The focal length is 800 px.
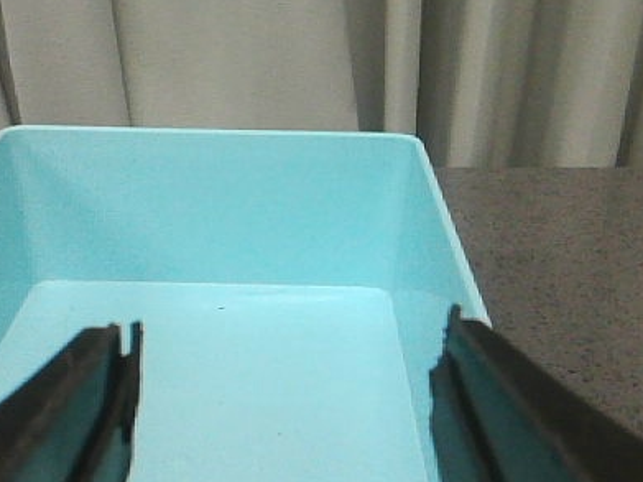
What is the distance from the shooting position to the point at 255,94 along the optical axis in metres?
0.636

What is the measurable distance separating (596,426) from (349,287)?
0.416 metres

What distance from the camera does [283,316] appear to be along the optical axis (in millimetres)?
473

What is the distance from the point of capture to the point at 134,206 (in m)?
0.474

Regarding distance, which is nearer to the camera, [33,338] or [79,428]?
[79,428]

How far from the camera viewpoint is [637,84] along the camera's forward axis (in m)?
0.687

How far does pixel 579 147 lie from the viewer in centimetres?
68.7

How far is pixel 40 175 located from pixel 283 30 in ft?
0.774

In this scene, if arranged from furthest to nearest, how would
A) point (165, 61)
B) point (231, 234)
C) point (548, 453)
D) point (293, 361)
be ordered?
point (165, 61) > point (231, 234) > point (293, 361) > point (548, 453)

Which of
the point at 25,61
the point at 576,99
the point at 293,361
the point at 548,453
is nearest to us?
the point at 548,453

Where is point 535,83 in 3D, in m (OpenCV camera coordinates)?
(0.182, -0.135, 0.691)

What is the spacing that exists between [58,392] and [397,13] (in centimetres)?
56.2

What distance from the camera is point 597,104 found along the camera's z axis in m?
0.665

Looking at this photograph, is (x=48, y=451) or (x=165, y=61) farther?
(x=165, y=61)

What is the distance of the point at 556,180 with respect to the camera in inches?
26.37

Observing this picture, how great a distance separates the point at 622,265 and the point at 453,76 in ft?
0.691

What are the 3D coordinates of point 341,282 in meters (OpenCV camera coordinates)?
(0.012, 0.025, 0.501)

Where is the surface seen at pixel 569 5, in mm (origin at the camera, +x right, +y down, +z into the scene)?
(198, -188, 648)

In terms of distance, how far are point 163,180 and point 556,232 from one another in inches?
11.35

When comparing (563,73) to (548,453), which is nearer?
(548,453)

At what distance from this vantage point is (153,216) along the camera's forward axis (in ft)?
1.566

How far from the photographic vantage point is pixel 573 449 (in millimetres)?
82

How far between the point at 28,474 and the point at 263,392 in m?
0.338
